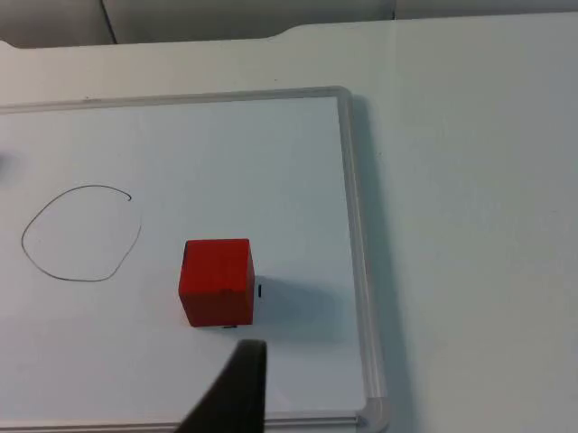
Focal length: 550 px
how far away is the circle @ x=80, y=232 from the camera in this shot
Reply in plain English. Somewhere near 51.3 centimetres.
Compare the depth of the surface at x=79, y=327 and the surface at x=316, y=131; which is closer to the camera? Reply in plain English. That's the surface at x=79, y=327.
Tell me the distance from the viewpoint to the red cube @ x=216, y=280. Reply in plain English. Looks like 40.1 centimetres.
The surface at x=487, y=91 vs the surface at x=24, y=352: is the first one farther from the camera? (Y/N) Y.
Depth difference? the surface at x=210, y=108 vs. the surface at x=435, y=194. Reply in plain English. Just about 10.2 centimetres.
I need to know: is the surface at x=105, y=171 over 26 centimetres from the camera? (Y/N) Y.
